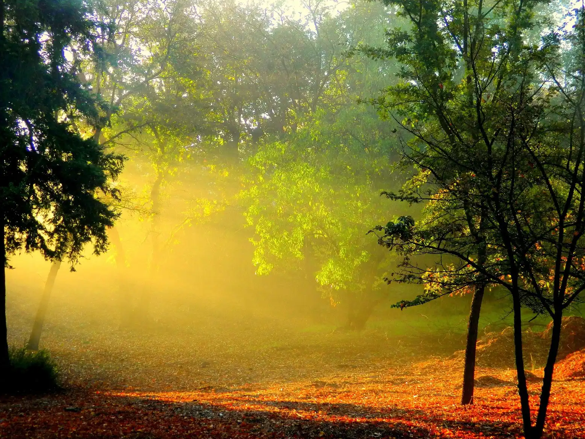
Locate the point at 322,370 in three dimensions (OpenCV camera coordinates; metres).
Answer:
(1.11, 5.61, 17.76)

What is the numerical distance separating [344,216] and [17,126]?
13.6 meters

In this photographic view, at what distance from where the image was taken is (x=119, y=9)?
70.0 ft

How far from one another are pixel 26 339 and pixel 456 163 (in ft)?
69.7

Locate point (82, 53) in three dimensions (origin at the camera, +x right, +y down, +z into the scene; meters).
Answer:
(-5.96, -4.71, 13.12)

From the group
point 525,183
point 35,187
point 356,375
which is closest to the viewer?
point 525,183

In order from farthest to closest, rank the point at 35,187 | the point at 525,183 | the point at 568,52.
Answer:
the point at 35,187
the point at 568,52
the point at 525,183

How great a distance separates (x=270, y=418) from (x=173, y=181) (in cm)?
2169

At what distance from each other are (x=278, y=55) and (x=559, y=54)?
22.4m

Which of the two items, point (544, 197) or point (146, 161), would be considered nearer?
point (544, 197)

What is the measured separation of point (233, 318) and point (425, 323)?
40.4 ft

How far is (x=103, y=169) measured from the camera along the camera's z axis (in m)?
12.6

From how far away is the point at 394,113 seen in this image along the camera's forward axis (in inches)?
865

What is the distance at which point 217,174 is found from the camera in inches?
1157

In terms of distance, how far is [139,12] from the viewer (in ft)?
72.5

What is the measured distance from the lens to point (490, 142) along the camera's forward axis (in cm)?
771

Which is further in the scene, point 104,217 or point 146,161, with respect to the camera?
point 146,161

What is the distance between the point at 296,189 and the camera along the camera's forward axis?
22224 mm

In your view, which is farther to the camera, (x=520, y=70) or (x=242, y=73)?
(x=242, y=73)

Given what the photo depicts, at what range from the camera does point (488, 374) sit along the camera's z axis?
632 inches

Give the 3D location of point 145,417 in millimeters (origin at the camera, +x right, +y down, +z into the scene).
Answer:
(-2799, 3759, 8919)

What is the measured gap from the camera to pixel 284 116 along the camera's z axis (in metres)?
31.3

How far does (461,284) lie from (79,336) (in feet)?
71.2
